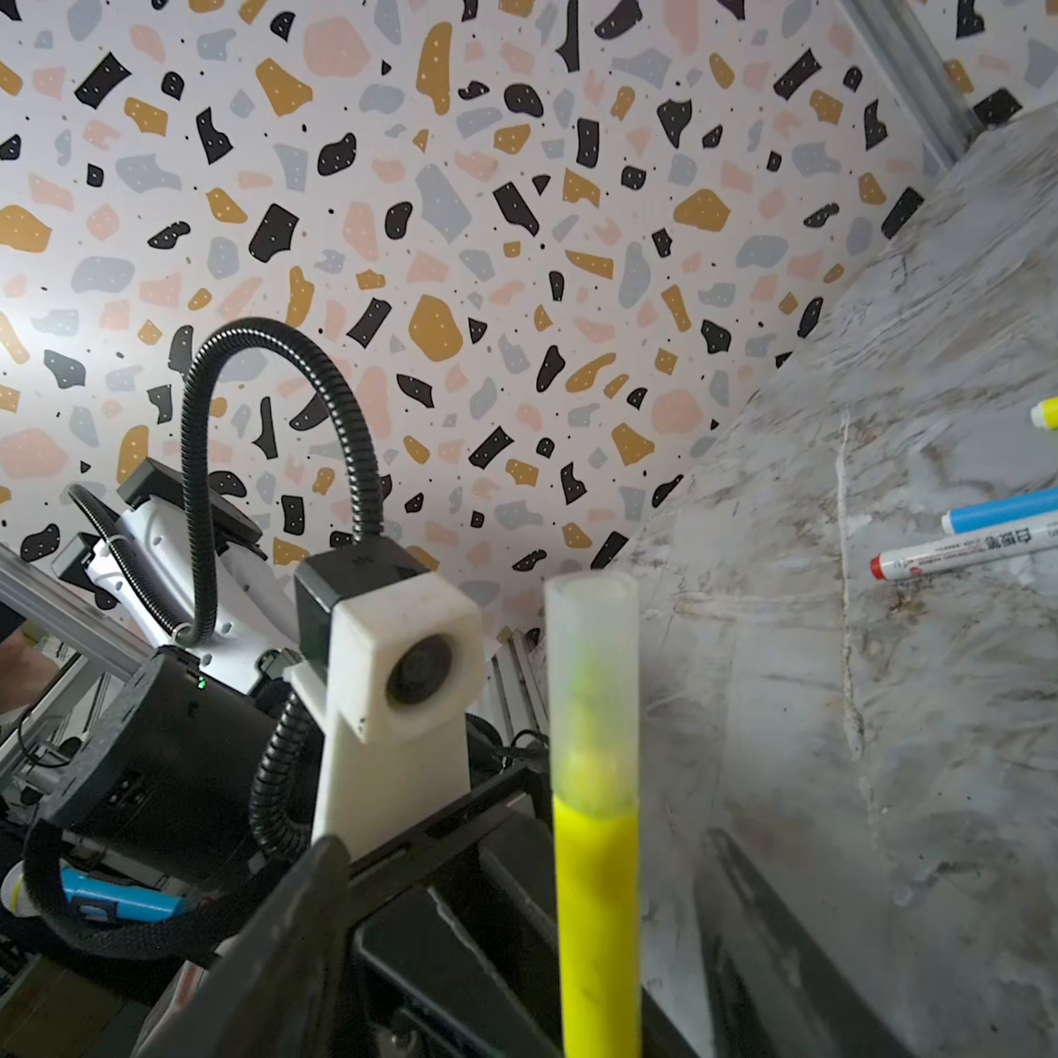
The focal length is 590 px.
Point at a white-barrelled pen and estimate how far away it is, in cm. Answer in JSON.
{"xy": [1014, 543], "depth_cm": 29.7}
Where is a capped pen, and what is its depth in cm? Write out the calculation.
Position in the image: (592, 915)
Edge pixels: (553, 817), (639, 814)
Span in pixels = √((639 − 553)² + (817 − 814)²) = 86 px
Actual span ≈ 1.5 cm
Distance = focal length × actual span ÷ span in pixels = 590 × 1.5 ÷ 86 = 10.3 cm
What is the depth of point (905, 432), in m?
0.425
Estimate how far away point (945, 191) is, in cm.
60.2
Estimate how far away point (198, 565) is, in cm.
27.5
